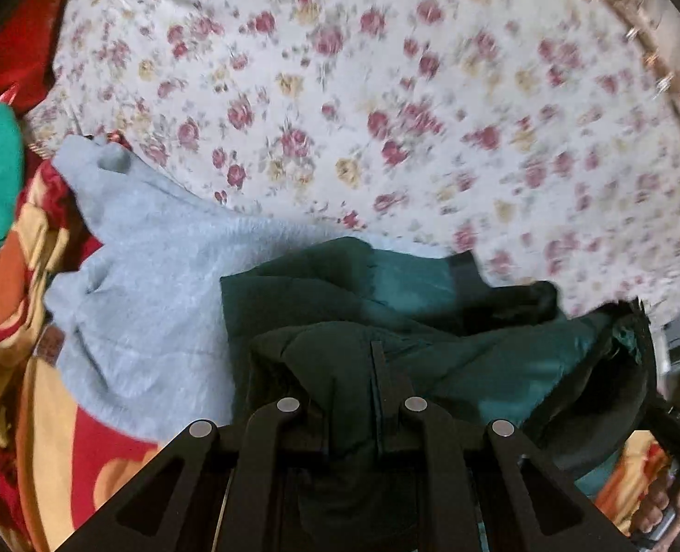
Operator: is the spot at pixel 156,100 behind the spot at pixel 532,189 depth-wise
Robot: No.
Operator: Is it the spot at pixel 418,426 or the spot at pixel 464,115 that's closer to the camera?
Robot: Should be the spot at pixel 418,426.
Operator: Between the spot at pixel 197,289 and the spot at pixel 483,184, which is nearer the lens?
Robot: The nearer one is the spot at pixel 197,289.
